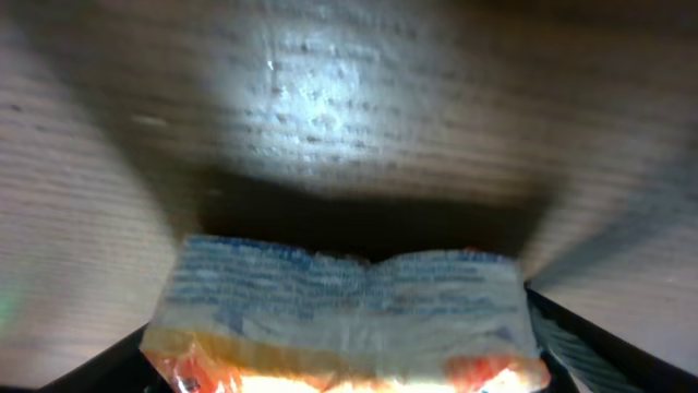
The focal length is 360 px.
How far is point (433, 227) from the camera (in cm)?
7.3
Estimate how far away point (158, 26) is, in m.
0.04
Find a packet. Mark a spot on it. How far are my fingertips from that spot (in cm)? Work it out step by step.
Where the fingertips would meet: pixel (345, 325), depth ≈ 9.5 cm
Packet: pixel (281, 320), depth ≈ 6.4 cm
Ahead = object depth - fingertip depth = 6.4 - 9.5 = -3.1 cm
Right of the fingertips ≈ -1.1 cm
Down from the fingertips ≈ -1.2 cm
Straight-line distance = sqrt(ahead^2 + right^2 + down^2) = sqrt((-3.1)^2 + (-1.1)^2 + (-1.2)^2) = 3.5 cm
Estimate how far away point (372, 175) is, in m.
0.06
